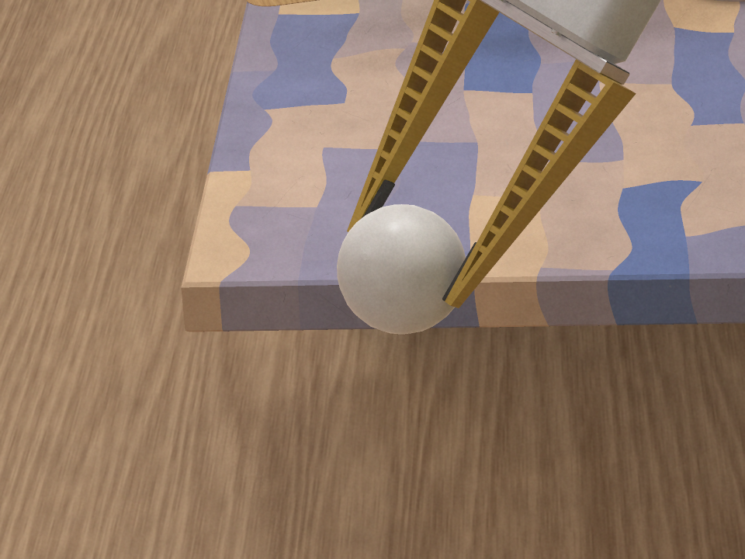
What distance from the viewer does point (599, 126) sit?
3.572 feet

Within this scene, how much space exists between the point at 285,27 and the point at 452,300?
552mm

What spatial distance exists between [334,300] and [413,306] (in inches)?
9.08

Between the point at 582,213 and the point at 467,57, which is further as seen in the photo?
the point at 582,213

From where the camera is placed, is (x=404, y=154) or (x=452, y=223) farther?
(x=452, y=223)

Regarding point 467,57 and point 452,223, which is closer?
point 467,57

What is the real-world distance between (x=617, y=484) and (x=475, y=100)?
91.4 centimetres

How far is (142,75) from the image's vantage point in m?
3.23

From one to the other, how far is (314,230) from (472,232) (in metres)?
0.09

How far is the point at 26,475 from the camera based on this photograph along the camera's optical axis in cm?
242.6

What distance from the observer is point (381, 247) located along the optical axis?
43.48 inches

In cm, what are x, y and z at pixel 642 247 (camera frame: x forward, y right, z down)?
(134.7, 14.0, -1.7)

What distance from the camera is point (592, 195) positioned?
1.40 m

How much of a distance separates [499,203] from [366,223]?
59mm

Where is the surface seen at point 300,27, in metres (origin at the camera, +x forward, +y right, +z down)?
(1.624, -0.045, -0.158)

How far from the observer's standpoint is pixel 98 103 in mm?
3160

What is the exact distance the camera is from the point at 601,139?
1463mm

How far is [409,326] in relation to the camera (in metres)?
1.12

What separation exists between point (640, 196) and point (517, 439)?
1.06 metres

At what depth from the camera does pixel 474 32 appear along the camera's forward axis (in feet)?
3.71

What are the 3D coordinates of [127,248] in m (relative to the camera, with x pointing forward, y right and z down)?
(2.820, -0.267, -0.033)
